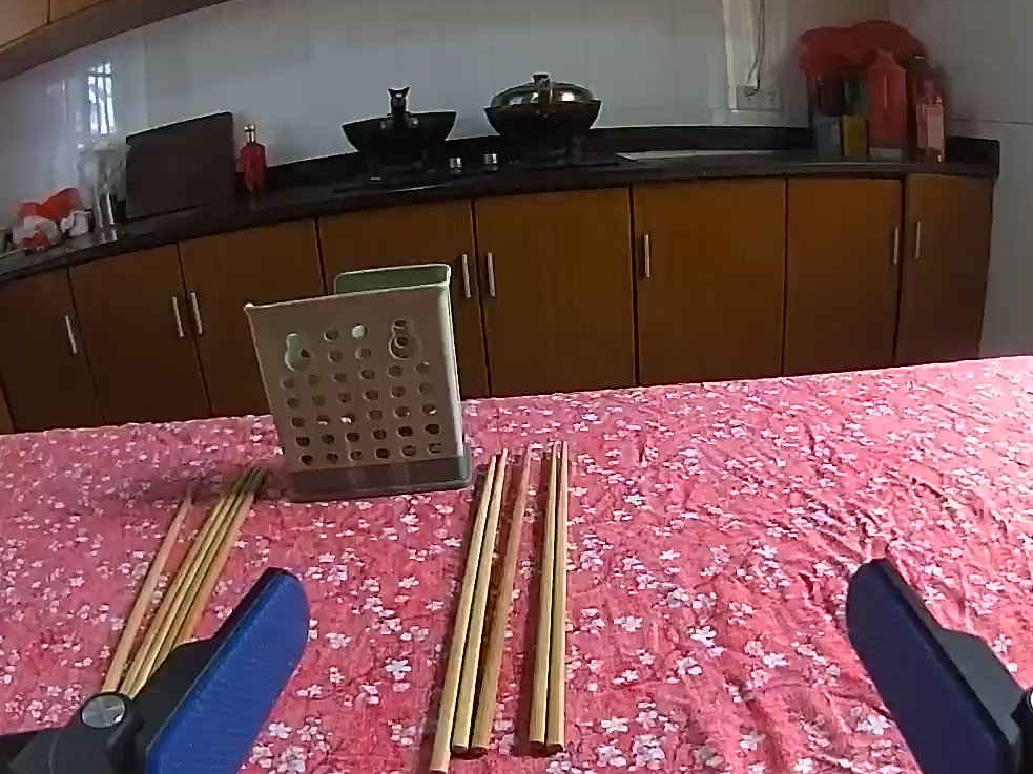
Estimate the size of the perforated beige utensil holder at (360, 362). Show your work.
Actual span ≈ 15.7 cm
Edge pixels: (345, 273), (370, 495)
Span in pixels = √((370 - 345)² + (495 - 273)²) = 223 px
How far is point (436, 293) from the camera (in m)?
0.386
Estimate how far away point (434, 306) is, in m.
0.390
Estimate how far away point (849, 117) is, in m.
1.870
